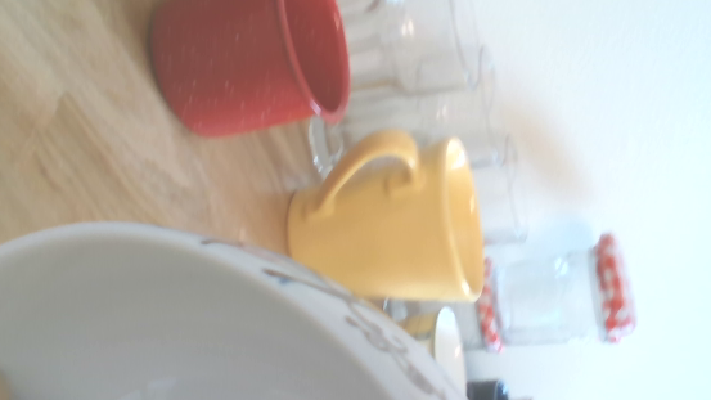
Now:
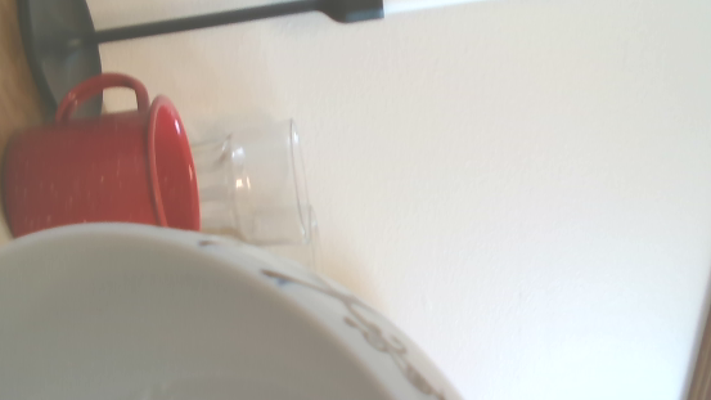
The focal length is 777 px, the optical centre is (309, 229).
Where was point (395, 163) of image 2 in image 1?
out of view
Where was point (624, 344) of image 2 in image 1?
out of view
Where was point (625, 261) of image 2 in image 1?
out of view
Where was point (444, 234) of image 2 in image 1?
[644, 64]
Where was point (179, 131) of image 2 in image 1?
out of view
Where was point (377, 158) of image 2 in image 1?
out of view
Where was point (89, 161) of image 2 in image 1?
[224, 20]
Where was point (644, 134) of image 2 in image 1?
out of view
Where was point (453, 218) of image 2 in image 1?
[654, 44]
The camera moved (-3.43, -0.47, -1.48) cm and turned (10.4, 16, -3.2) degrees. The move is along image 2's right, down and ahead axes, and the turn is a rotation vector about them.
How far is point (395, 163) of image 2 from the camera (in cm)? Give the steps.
Same point in image 1: out of view, so can't triangulate
Depth ≈ 61.2 cm
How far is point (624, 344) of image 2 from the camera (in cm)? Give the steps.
Same point in image 1: out of view, so can't triangulate
Depth ≈ 71.0 cm
